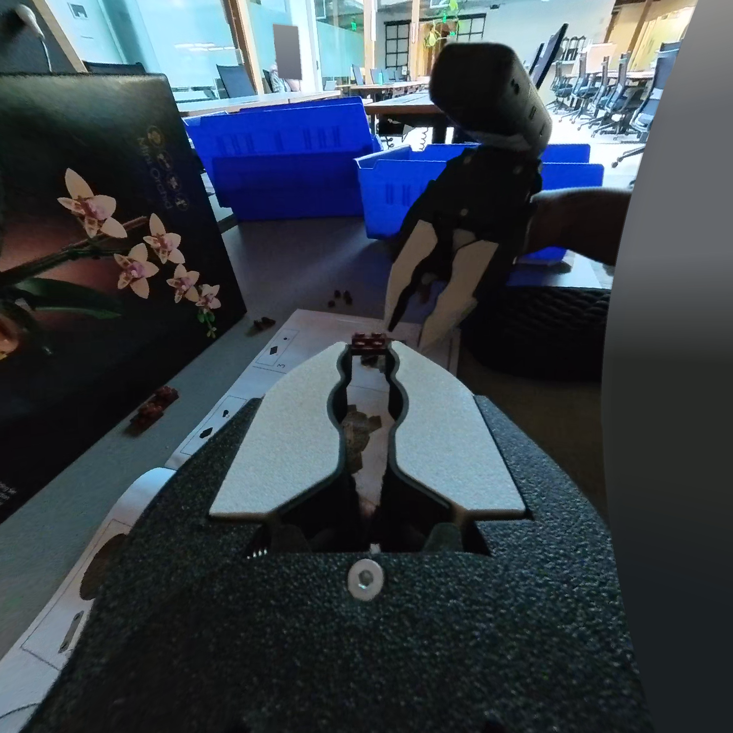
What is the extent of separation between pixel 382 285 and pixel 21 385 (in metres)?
0.312

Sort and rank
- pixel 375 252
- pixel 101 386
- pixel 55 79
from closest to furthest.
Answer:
pixel 55 79 < pixel 101 386 < pixel 375 252

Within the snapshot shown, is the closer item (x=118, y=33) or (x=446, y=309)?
(x=446, y=309)

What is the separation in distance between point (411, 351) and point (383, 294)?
0.252 metres

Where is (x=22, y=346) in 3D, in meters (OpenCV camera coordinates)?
(-0.189, -0.011, 0.169)

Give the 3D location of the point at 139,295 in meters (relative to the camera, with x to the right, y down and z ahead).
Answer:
(-0.163, -0.051, 0.221)

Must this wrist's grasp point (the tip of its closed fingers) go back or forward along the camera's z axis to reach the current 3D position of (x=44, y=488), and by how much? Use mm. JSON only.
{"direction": "forward", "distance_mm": 48}

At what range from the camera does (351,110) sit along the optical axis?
1.501 ft

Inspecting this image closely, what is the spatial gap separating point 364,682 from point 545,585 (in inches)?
1.20

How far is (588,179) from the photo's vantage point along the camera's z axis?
338 mm

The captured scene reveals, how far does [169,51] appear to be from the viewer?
3948 mm

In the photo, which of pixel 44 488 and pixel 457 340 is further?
pixel 457 340

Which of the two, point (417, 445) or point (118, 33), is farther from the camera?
point (118, 33)

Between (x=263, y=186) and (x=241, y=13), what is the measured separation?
4.469 metres

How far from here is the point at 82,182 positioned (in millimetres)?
177

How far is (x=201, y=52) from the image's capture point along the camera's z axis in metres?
4.174

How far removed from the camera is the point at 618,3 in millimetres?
4957

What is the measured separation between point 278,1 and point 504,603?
709.9cm

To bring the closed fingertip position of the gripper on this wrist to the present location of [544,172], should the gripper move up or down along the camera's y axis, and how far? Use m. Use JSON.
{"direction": "up", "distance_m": 0.205}

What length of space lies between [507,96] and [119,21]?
610.2 cm

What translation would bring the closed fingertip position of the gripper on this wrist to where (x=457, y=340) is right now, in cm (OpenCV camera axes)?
(8.5, -1.5, 14.2)

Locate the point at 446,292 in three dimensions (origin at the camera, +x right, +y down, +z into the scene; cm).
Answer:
(6.0, -5.6, 23.2)

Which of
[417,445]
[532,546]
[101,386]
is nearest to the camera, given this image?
[532,546]

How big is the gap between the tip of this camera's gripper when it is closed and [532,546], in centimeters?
10.1

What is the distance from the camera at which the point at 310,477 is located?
0.071 m

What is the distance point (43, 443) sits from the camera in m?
0.188

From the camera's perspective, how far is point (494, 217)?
219 mm
